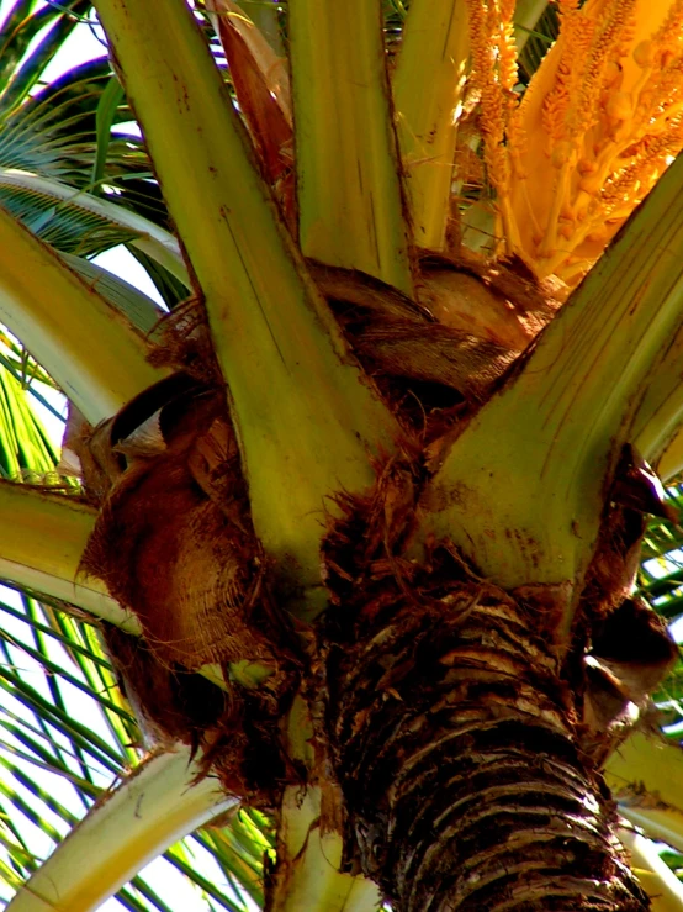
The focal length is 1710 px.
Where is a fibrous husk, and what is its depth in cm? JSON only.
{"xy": [181, 531], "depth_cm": 194.7}
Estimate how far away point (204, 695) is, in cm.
205.6
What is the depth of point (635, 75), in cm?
228.9
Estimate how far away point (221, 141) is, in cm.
191.4
